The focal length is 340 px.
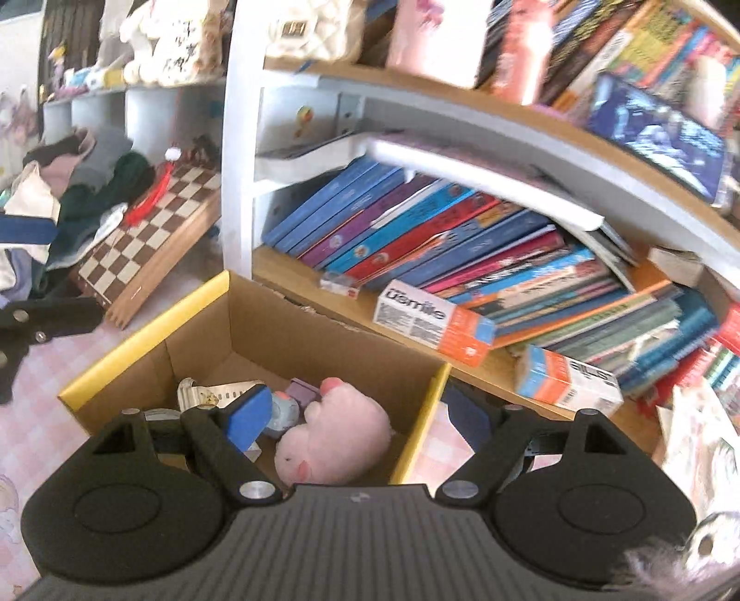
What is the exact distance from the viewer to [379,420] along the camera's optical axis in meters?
0.27

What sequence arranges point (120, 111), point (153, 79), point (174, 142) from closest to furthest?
point (153, 79), point (174, 142), point (120, 111)

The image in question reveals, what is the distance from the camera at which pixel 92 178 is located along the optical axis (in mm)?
416

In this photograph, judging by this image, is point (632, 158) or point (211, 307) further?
point (211, 307)

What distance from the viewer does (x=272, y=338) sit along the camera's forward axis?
34.9 cm

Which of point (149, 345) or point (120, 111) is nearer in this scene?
point (149, 345)

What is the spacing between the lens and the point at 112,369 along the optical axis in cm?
22.1

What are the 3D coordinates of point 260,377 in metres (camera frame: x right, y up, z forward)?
(-0.109, -0.079, 0.374)

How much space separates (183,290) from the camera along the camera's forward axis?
1.551 ft

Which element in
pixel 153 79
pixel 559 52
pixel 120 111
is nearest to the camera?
pixel 559 52

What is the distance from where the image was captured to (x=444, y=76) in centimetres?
23.7

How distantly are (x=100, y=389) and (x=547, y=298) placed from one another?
465 mm

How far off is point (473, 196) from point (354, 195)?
15.1 centimetres

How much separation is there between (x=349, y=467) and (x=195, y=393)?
0.480 feet

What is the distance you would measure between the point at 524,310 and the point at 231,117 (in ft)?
1.38

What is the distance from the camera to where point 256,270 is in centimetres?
47.8

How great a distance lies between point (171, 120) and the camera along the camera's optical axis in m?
0.62

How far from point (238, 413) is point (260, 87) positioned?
0.37 metres

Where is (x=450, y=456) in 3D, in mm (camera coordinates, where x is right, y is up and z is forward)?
(99, -158, 332)

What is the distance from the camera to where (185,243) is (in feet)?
1.43

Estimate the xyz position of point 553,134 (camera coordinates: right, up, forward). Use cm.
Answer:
(16.8, 14.8, 23.3)

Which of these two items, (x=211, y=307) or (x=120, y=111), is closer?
(x=211, y=307)

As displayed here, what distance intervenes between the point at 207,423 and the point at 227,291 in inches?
11.07
